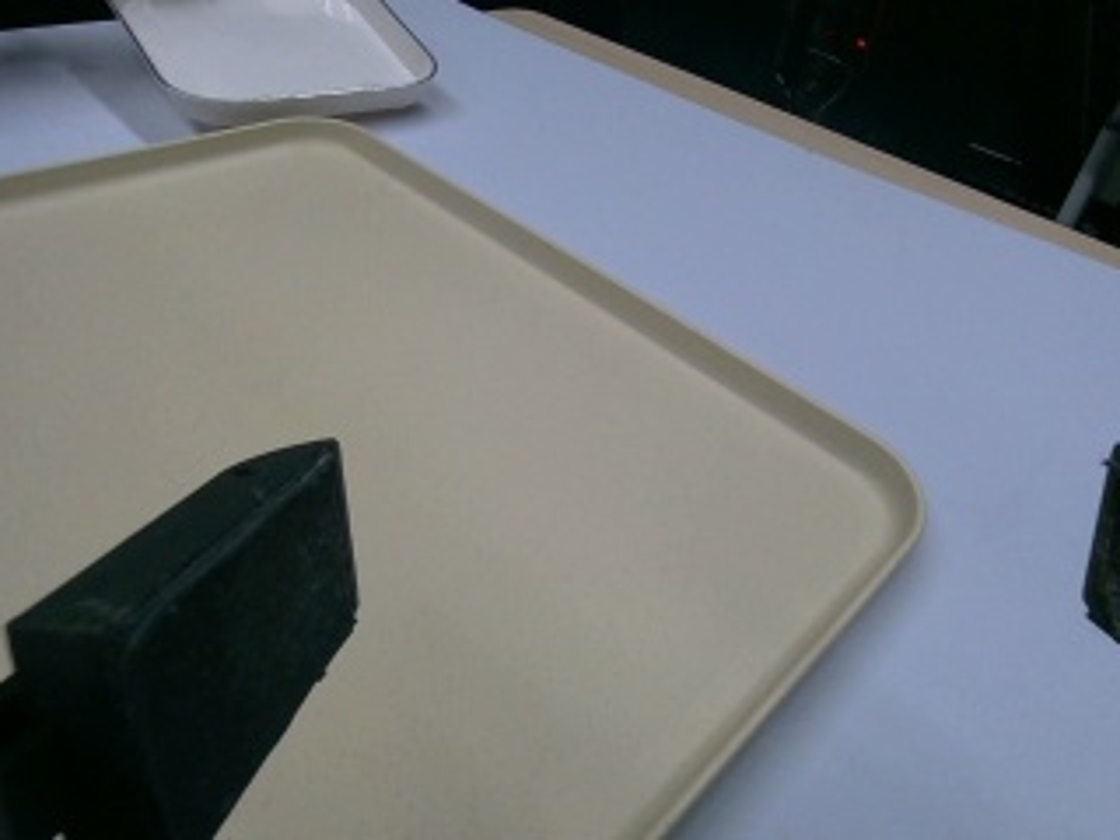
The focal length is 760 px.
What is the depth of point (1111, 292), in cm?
39.1
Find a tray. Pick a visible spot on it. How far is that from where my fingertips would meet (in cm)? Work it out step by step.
Where the fingertips would meet: at (713, 463), depth ≈ 11.2 cm
Tray: at (253, 61), depth ≈ 49.0 cm
Forward = object depth - fingertip depth = 49.0 - 11.2 = 37.8 cm
Right of the fingertips ≈ -26.8 cm
Down from the fingertips ≈ -23.9 cm
Distance = √(forward² + right² + down²) = √(37.8² + (-26.8)² + (-23.9)²) = 52.1 cm
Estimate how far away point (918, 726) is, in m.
0.199
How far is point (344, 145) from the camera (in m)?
0.404
